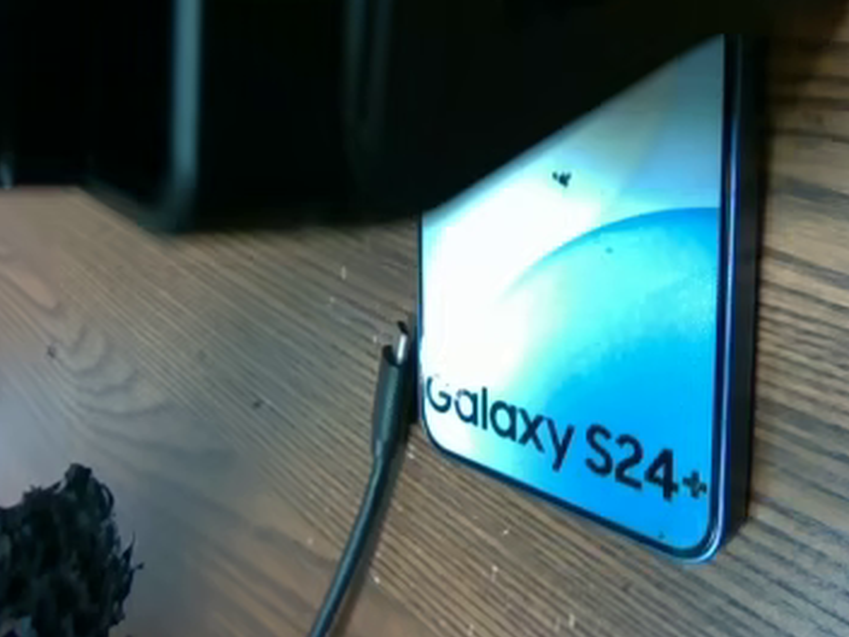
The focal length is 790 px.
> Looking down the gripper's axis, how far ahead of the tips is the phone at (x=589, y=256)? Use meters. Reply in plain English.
The axial distance from the jaws to the phone at (x=589, y=256) is 0.05 m.
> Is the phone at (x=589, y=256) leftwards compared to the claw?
no
